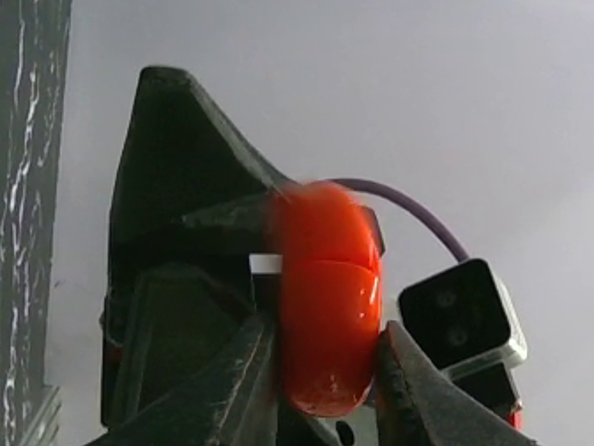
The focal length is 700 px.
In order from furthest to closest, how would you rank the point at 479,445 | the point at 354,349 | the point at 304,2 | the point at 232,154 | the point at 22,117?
the point at 304,2 > the point at 22,117 > the point at 232,154 > the point at 354,349 > the point at 479,445

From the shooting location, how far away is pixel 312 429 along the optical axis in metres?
0.195

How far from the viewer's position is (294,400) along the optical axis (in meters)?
0.139

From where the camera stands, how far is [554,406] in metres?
0.817

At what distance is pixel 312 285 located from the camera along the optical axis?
132 mm

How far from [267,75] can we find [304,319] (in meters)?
0.594

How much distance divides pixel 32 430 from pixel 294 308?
646mm

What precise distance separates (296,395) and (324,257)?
0.028 meters

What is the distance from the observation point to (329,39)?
69.7 centimetres

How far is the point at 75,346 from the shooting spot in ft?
2.472

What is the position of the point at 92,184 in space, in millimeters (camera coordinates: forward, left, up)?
(703, 203, 38)

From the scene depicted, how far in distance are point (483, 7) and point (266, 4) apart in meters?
0.220

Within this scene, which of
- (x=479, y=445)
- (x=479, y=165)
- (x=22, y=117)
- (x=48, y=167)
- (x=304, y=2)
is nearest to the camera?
(x=479, y=445)

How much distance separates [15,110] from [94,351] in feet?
1.095

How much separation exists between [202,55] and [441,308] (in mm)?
484

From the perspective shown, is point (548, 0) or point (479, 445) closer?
point (479, 445)

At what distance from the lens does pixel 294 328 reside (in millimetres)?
133

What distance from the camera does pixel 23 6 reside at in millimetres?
504

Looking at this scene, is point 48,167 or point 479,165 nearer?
point 48,167

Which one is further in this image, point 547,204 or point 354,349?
point 547,204

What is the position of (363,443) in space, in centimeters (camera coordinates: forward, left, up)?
(20.2, -2.0, -6.5)

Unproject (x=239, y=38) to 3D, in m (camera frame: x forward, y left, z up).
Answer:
(0.691, 0.056, 0.181)

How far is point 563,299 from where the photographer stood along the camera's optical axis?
0.782 m
